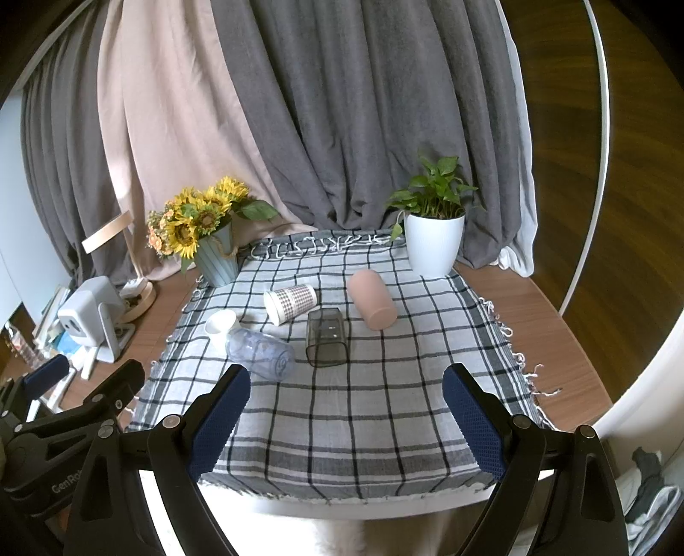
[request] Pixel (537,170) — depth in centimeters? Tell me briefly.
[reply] About 44.4 cm from the camera.
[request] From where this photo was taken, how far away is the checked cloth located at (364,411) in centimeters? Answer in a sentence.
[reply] It's 35.6 cm away.
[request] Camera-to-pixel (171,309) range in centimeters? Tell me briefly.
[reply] About 61.2 cm.
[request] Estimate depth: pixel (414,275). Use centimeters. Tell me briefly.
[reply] About 60.8 cm from the camera.
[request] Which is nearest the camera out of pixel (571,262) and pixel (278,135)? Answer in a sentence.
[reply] That would be pixel (571,262).
